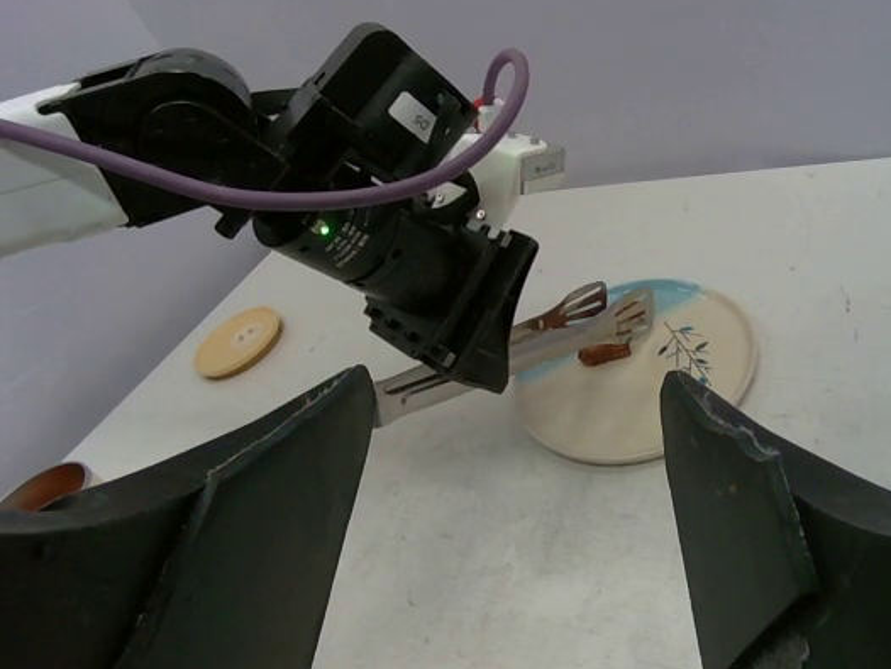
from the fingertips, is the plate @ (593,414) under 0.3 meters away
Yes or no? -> No
